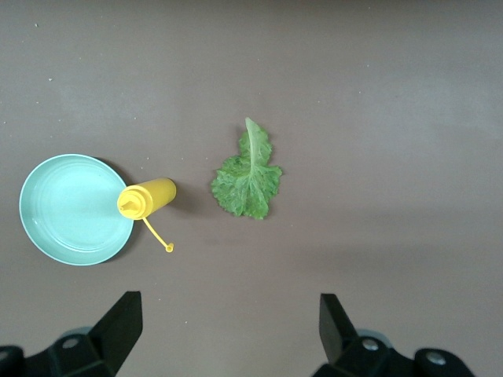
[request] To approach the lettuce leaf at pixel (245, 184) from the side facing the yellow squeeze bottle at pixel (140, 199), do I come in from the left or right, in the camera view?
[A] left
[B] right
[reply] A
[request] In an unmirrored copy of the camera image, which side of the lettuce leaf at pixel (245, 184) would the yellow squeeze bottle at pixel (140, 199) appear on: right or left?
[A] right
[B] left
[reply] B
